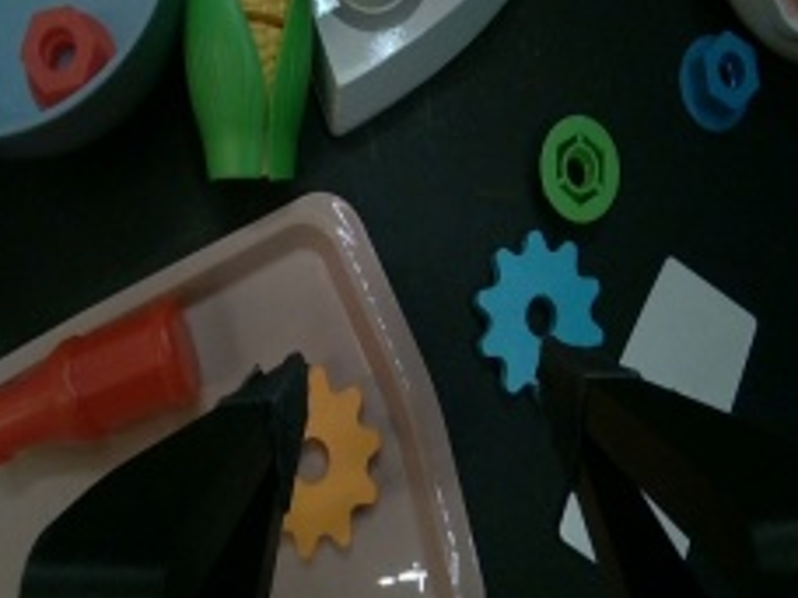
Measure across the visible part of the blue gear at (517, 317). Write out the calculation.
Real size ≈ 4.9 cm
Endpoints: (480, 340), (585, 277)
Size in pixels = √((585 − 480)² + (340 − 277)²) = 122 px
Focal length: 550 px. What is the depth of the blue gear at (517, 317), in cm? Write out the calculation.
Distance from the camera = focal length × real size ÷ size in pixels = 550 × 4.9 ÷ 122 = 22.1 cm
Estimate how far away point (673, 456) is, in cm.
8.8
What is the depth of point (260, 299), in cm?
21.9
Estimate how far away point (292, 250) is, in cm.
22.1
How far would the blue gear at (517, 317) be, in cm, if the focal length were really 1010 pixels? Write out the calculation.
Distance from the camera = focal length × real size ÷ size in pixels = 1010 × 4.9 ÷ 122 = 40.6 cm
